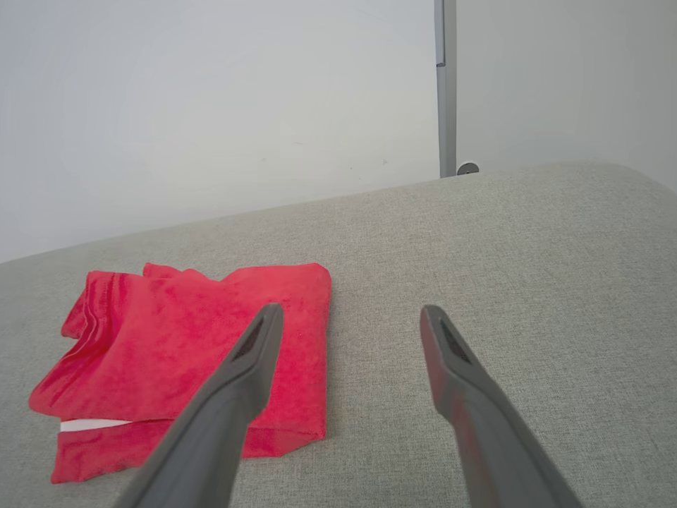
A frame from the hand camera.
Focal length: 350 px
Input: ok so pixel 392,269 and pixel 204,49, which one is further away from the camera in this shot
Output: Pixel 204,49
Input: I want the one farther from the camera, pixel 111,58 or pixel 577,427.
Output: Pixel 111,58
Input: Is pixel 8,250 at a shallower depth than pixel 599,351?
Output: No
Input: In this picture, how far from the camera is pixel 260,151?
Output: 65.6 cm
